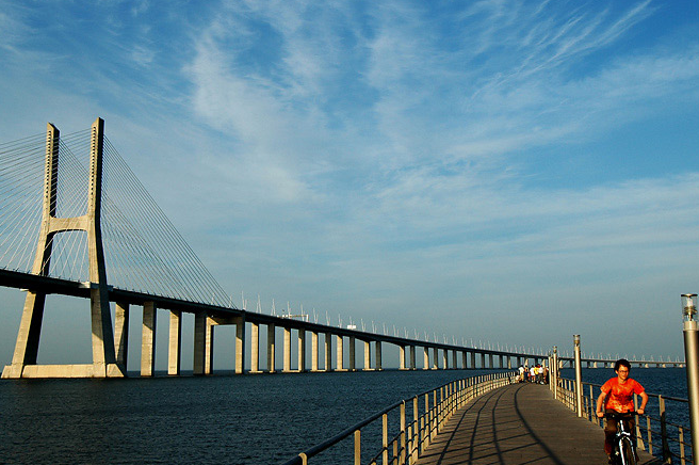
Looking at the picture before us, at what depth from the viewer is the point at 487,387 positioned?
134 feet

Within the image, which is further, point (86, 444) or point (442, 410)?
point (86, 444)

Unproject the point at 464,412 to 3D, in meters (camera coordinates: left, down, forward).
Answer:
(-3.68, 5.78, 21.87)

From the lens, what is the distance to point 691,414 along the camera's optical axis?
8.56 m

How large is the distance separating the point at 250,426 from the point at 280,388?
1635 inches

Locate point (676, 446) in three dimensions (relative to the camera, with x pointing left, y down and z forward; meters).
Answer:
(-13.70, 8.97, 28.44)

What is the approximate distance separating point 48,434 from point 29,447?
4.54 m

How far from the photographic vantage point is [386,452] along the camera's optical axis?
7879 millimetres

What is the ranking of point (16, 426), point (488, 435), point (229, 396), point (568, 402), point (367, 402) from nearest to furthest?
1. point (488, 435)
2. point (568, 402)
3. point (16, 426)
4. point (367, 402)
5. point (229, 396)

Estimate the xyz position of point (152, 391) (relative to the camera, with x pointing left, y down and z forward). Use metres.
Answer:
(18.92, 15.35, 65.73)

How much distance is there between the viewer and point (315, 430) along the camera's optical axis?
30813mm

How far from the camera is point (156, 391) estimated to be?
65913 millimetres

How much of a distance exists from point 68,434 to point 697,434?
95.3 ft

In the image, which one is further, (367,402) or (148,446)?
(367,402)

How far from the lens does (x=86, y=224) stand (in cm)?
6779

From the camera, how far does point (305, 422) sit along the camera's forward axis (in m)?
34.7

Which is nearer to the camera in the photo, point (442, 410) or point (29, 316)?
point (442, 410)

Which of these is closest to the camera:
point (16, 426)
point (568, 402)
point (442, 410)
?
point (442, 410)

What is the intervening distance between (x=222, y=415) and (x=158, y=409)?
7283 millimetres

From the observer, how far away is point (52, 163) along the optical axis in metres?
71.1

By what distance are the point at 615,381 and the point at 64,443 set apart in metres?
25.4

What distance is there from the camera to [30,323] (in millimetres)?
67114

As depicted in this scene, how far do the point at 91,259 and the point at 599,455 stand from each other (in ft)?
205
